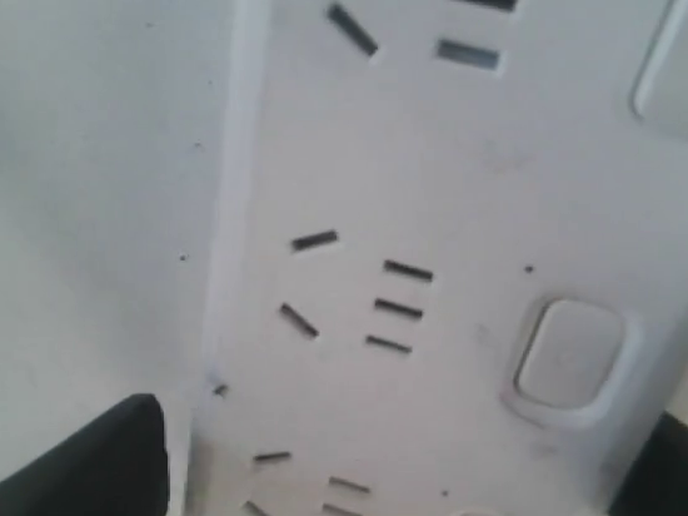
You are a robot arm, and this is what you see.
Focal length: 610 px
How wide is the switch at (569, 355) where the fingers would close on it? Answer in a sentence. For the switch at (569, 355), the width is 1.2 cm.
Estimate depth: the switch at (569, 355). Answer in a sentence. Along the camera's viewing axis, the switch at (569, 355) is 8.5 cm out.
